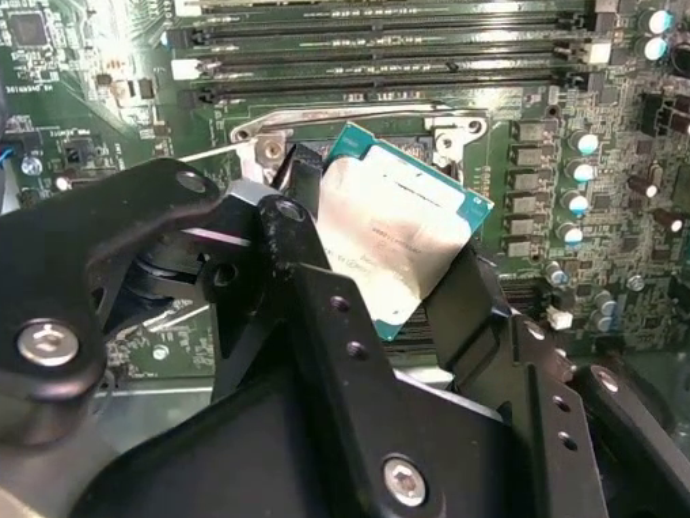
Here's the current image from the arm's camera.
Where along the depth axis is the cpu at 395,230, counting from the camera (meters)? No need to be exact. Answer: 0.15 meters
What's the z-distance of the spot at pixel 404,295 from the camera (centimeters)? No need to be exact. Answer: 16 centimeters
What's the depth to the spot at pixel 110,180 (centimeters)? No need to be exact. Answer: 9 centimeters
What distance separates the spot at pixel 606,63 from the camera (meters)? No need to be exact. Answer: 0.21 meters
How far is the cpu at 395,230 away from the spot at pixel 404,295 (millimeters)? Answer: 21 millimeters
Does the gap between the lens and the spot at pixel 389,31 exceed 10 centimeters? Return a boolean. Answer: true
